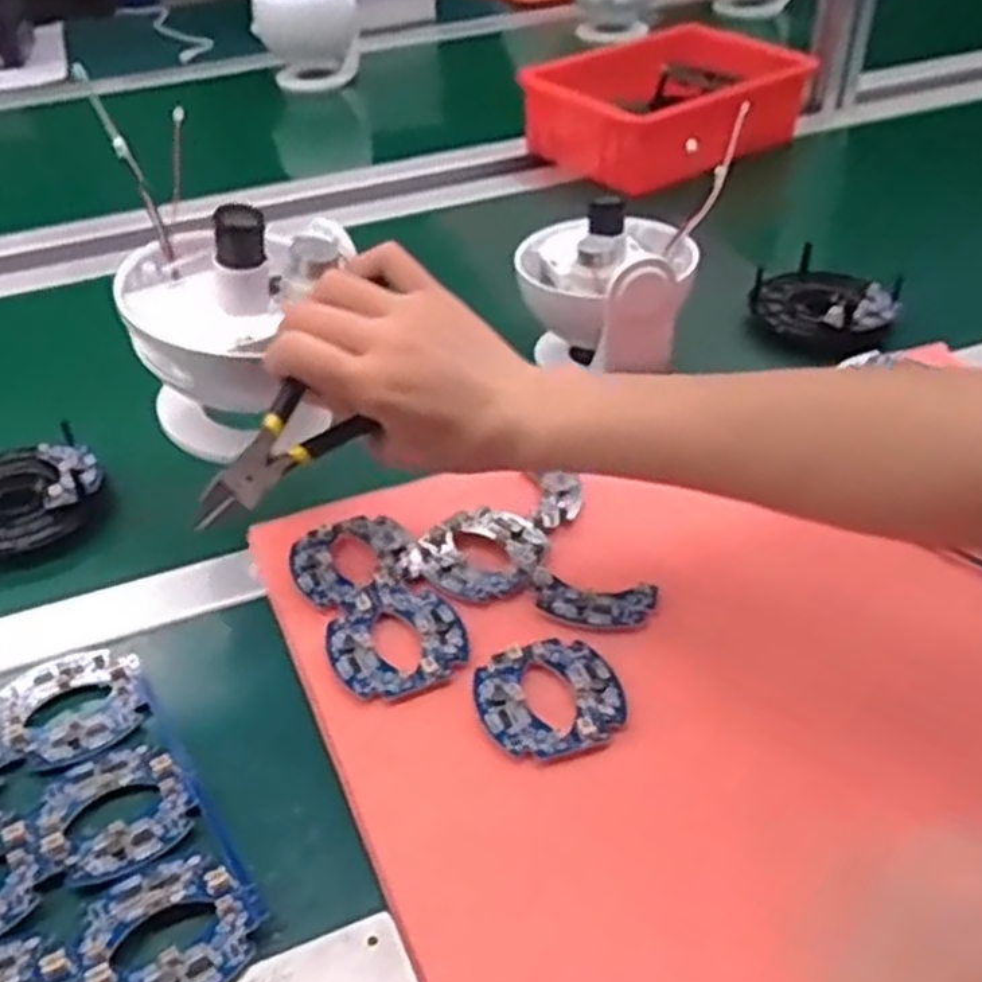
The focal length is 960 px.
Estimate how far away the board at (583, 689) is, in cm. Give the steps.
Edge pixels: (472, 698), (626, 699)
Real span ≈ 7.0 cm
Apparent span = sqrt((626 - 472)^2 + (699 - 698)^2) = 154 px
Distance = focal length * real span / apparent span = 960 * 7.0 / 154 = 43.6 cm
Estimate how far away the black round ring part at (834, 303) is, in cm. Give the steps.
Edge pixels: (755, 278), (890, 336)
Real span ≈ 10.6 cm
Apparent span = sqrt((890 - 755)^2 + (336 - 278)^2) = 147 px
Distance = focal length * real span / apparent span = 960 * 10.6 / 147 = 69.2 cm
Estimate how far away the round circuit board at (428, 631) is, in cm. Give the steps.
Edge pixels: (324, 640), (468, 640)
Real span ≈ 7.1 cm
Apparent span = 468 - 324 = 144 px
Distance = focal length * real span / apparent span = 960 * 7.1 / 144 = 47.3 cm
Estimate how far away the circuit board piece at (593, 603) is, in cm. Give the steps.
Edge pixels: (532, 589), (656, 607)
Real span ≈ 6.3 cm
Apparent span = sqrt((656 - 532)^2 + (607 - 589)^2) = 125 px
Distance = focal length * real span / apparent span = 960 * 6.3 / 125 = 48.4 cm
